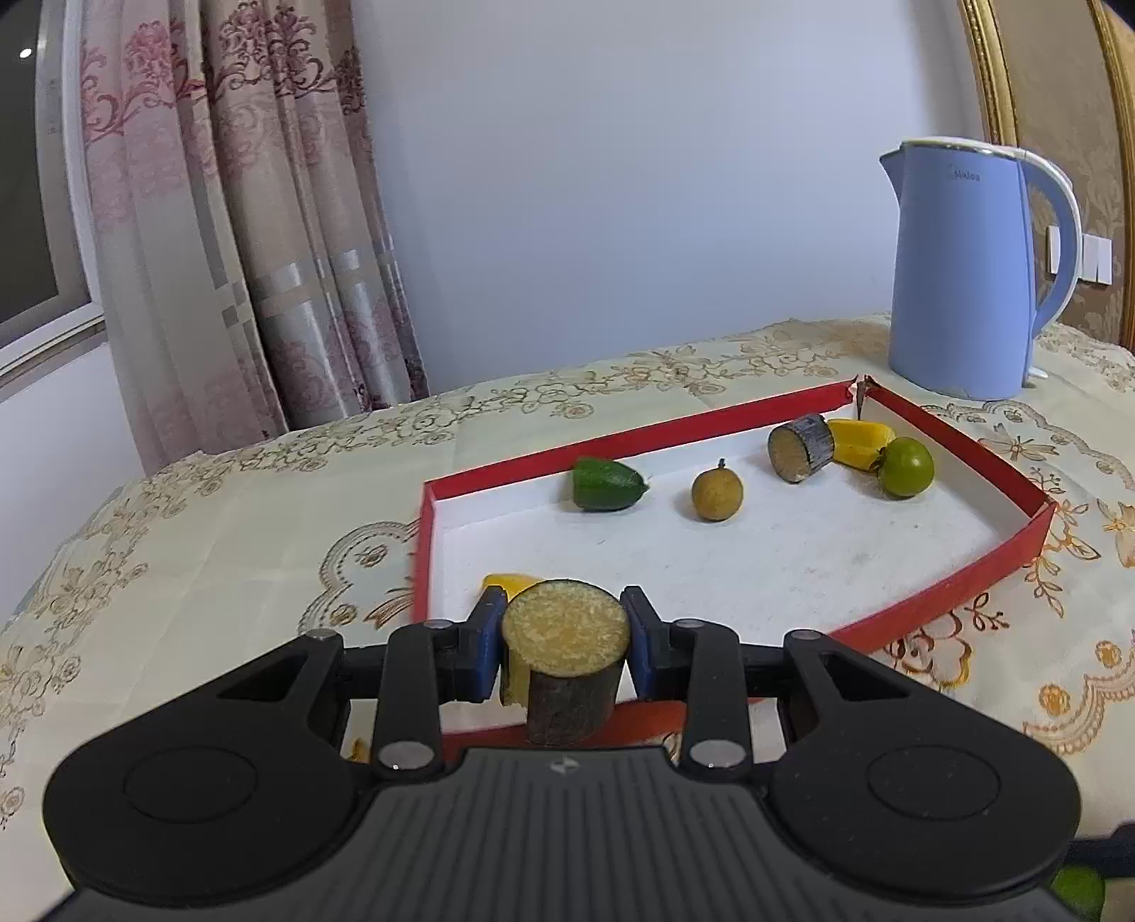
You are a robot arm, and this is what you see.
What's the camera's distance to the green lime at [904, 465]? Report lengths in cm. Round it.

Estimated at 26 centimeters.

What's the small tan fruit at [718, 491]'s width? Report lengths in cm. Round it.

3 centimeters wide.

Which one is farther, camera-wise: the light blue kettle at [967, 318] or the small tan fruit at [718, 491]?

The light blue kettle is further.

